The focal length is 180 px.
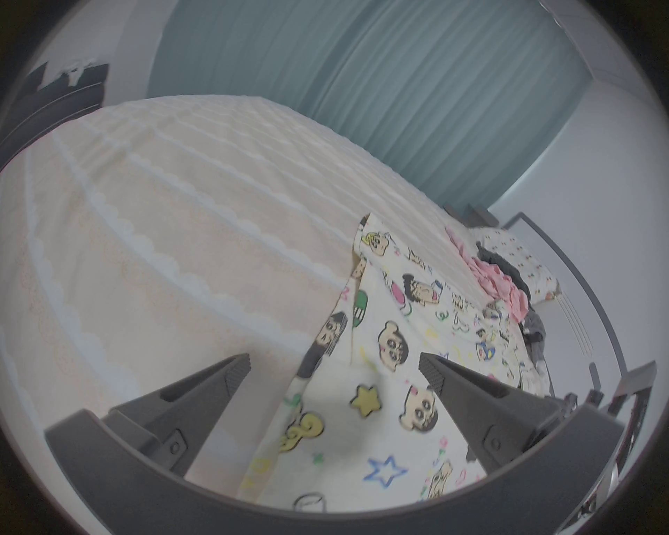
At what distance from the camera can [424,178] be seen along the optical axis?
127.0 centimetres

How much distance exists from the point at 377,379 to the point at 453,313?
194mm

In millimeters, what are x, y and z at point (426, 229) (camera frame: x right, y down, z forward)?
(277, -117, 500)

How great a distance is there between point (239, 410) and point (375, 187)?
0.537 metres

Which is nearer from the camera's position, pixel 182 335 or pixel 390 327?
pixel 182 335

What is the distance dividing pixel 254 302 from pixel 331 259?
96 millimetres

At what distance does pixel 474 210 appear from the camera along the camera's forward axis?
1.369 m

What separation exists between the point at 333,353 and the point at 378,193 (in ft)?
1.447

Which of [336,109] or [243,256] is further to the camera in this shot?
[336,109]

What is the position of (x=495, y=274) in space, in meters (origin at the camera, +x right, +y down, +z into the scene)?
(0.542, 0.023, 0.483)

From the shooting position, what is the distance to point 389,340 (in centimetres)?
16.0

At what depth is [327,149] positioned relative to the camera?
0.508 m

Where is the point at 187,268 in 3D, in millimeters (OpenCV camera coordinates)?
(-106, 1, 110)

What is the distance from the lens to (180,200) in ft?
0.452

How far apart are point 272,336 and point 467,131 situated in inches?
66.60

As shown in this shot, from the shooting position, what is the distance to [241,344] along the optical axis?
0.102m

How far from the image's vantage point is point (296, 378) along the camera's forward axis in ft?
0.343

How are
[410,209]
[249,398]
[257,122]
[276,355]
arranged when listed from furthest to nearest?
[410,209] → [257,122] → [276,355] → [249,398]

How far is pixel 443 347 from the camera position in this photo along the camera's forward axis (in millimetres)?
193

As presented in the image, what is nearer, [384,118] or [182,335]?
[182,335]

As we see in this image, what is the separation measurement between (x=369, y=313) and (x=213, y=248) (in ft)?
0.492

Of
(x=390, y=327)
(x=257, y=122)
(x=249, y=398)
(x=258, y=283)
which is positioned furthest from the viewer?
(x=257, y=122)

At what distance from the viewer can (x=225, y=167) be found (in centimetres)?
20.2
